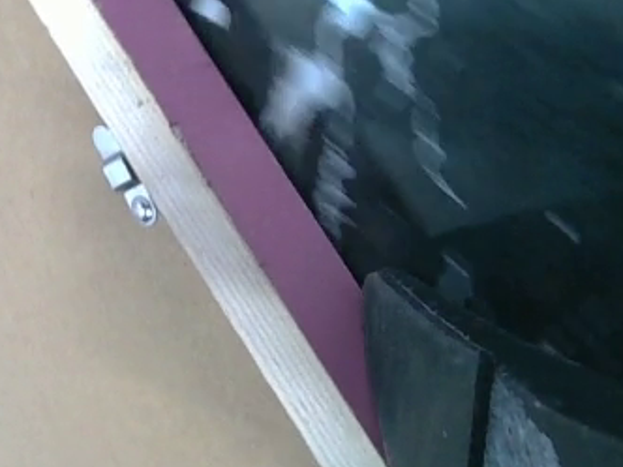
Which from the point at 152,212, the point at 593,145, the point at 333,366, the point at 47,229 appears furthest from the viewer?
the point at 47,229

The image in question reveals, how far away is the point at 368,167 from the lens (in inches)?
6.03

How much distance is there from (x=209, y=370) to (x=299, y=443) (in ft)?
0.085

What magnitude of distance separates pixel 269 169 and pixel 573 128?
0.054 m

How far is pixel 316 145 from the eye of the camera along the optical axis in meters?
0.158

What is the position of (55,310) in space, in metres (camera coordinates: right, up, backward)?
(-0.070, -0.021, -0.215)

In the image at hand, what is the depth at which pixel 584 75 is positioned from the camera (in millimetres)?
127

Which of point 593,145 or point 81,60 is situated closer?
point 593,145

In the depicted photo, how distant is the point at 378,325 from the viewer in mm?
142

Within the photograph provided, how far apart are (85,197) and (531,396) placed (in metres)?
0.128

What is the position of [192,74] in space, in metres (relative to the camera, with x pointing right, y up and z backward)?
(-0.023, 0.031, -0.155)

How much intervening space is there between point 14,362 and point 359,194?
13.8cm

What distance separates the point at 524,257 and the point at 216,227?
53 mm

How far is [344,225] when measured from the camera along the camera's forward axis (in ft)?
0.527

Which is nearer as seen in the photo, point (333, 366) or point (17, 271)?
point (333, 366)

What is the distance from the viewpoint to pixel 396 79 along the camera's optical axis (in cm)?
14.4

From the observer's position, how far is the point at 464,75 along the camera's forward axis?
13.7 centimetres

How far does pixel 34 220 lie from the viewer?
0.206 meters

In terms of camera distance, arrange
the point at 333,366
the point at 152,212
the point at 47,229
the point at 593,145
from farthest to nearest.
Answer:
the point at 47,229 → the point at 152,212 → the point at 333,366 → the point at 593,145

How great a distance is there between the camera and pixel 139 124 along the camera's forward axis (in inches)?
5.92

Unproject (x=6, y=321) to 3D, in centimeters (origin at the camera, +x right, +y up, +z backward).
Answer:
(-9.1, -2.7, -23.3)

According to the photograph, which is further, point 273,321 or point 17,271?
point 17,271
